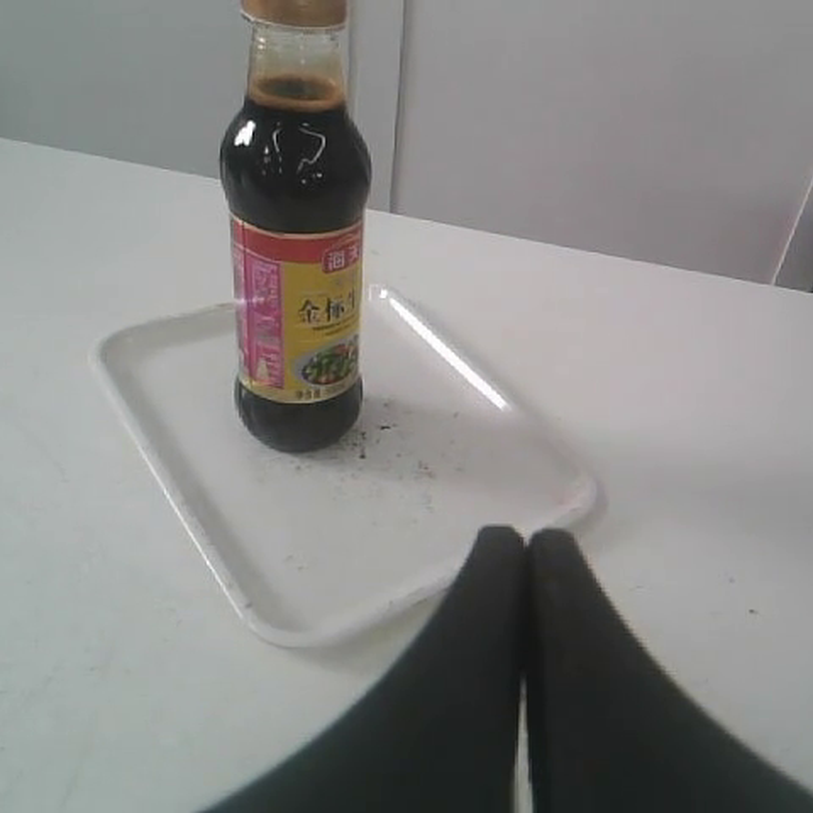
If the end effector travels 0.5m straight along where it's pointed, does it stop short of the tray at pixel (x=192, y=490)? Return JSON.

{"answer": false}

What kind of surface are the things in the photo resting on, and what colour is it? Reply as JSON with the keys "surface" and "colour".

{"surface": "table", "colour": "white"}

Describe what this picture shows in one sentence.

A bottle of dark liquid with a yellow, red and pink label stands on a white tray on a white surface, with dark gripper fingers in the foreground.

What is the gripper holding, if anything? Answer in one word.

Nothing

